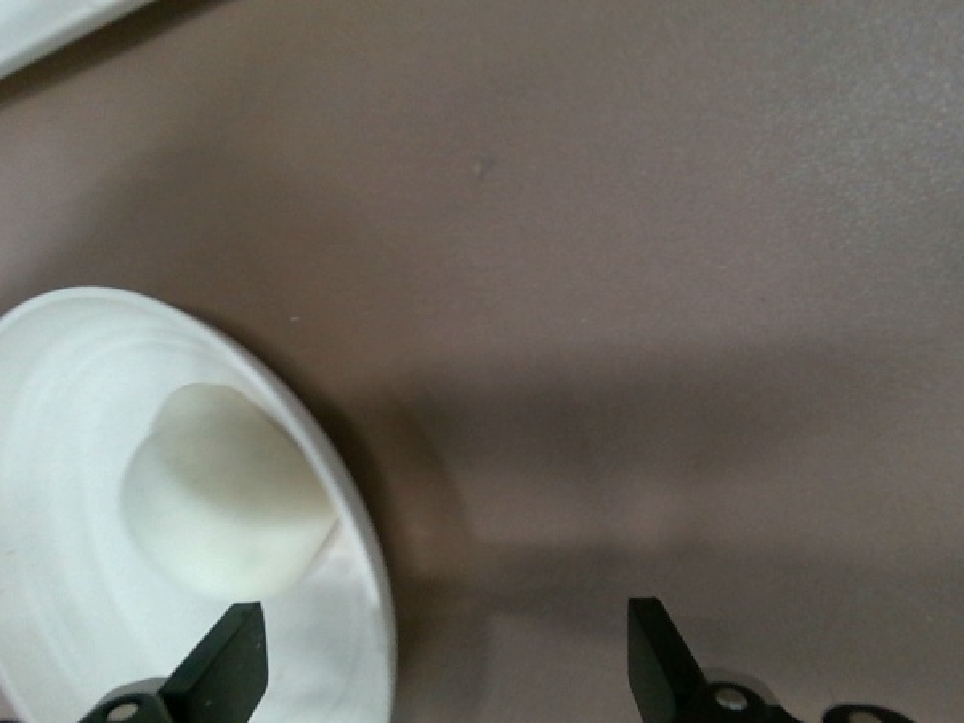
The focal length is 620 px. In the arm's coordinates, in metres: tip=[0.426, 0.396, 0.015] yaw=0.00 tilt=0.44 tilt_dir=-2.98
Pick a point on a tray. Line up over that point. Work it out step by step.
Tray: pixel (21, 32)
Going straight down, the gripper lands at: (477, 581)
Offset right in the image ≈ -0.150 m
Offset up in the image ≈ 0.166 m
Image right, in the arm's axes = (cos(yaw), sin(yaw)) = (cos(0.00), sin(0.00)) = (1.000, 0.000)
Image up, in the arm's axes = (-sin(yaw), cos(yaw)) = (0.000, 1.000)
Move = offset right · image right + offset up · image up = -0.150 · (1.000, 0.000) + 0.166 · (0.000, 1.000) = (-0.150, 0.166) m
Goal = tip + move = (0.426, 0.396) + (-0.150, 0.166) = (0.276, 0.562) m
Distance to move = √((-0.150)² + 0.166²) = 0.224 m
Lined up to begin with (within 0.02 m)? 0.224 ≥ 0.02, so no
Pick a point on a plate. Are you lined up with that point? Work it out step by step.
Plate: pixel (68, 529)
Going straight down, the gripper lands at: (477, 581)
Offset right in the image ≈ -0.180 m
Offset up in the image ≈ -0.011 m (as if seen from straight overhead; perspective puts the point's pixel above the landing spot)
Image right, in the arm's axes = (cos(yaw), sin(yaw)) = (cos(0.00), sin(0.00)) = (1.000, 0.000)
Image up, in the arm's axes = (-sin(yaw), cos(yaw)) = (0.000, 1.000)
Move = offset right · image right + offset up · image up = -0.180 · (1.000, 0.000) + (-0.011) · (0.000, 1.000) = (-0.180, -0.011) m
Goal = tip + move = (0.426, 0.396) + (-0.180, -0.011) = (0.246, 0.385) m
Distance to move = √((-0.180)² + (-0.011)²) = 0.180 m
Lined up (within 0.02 m)? 0.180 ≥ 0.02, so no
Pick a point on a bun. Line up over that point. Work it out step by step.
Bun: pixel (220, 497)
Going straight down, the gripper lands at: (477, 581)
Offset right in the image ≈ -0.071 m
Offset up in the image ≈ 0.024 m
Image right, in the arm's axes = (cos(yaw), sin(yaw)) = (cos(0.00), sin(0.00)) = (1.000, 0.000)
Image up, in the arm's axes = (-sin(yaw), cos(yaw)) = (0.000, 1.000)
Move = offset right · image right + offset up · image up = -0.071 · (1.000, 0.000) + 0.024 · (0.000, 1.000) = (-0.071, 0.024) m
Goal = tip + move = (0.426, 0.396) + (-0.071, 0.024) = (0.355, 0.420) m
Distance to move = √((-0.071)² + 0.024²) = 0.075 m
Lined up to begin with (within 0.02 m)? 0.075 ≥ 0.02, so no
